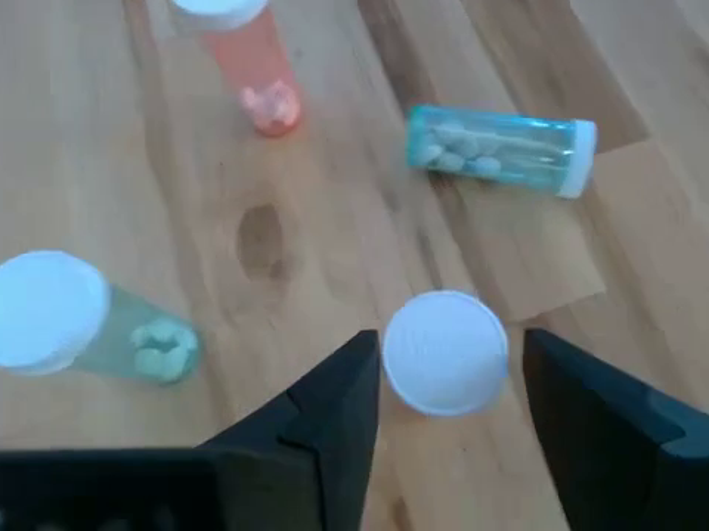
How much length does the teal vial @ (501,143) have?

Roughly 6.4cm.

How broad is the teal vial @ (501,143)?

Roughly 2.4cm.

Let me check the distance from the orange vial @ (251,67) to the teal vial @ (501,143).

Roughly 8.8cm.

